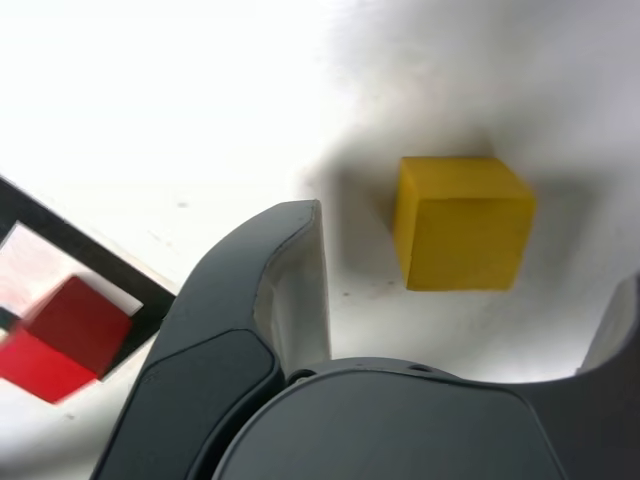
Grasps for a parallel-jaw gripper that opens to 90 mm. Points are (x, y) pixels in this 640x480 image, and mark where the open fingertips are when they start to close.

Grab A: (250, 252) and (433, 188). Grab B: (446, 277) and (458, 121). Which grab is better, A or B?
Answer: B

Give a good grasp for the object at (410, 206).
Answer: [[358, 265], [549, 200]]

